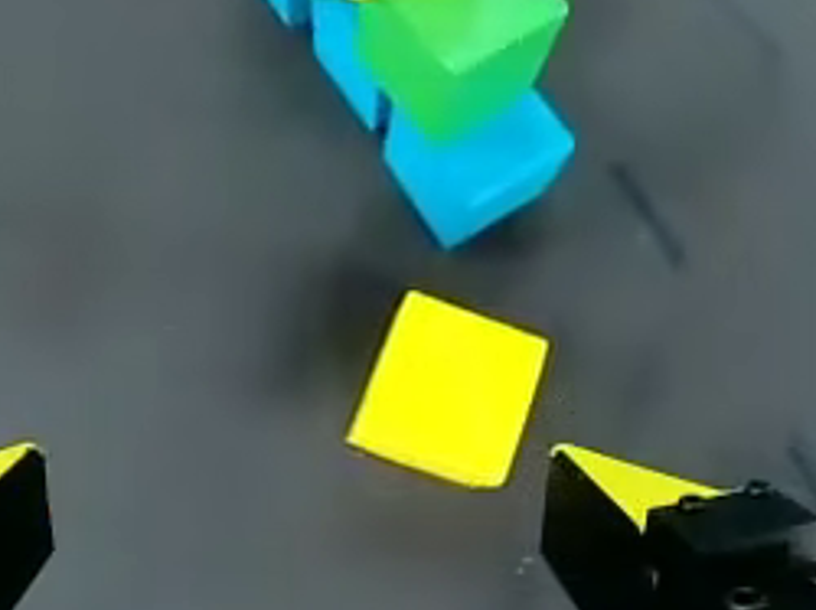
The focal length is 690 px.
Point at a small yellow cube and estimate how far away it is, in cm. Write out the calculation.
Location: (455, 376)
Edges: (422, 470), (479, 317)
Apparent size = √((479 - 422)² + (470 - 317)²) = 163 px
Real size ≈ 3.1 cm
Depth = focal length · real size / apparent size = 690 · 3.1 / 163 = 13.1 cm
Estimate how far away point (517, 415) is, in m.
0.123
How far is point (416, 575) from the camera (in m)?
0.138
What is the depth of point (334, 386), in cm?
15.4
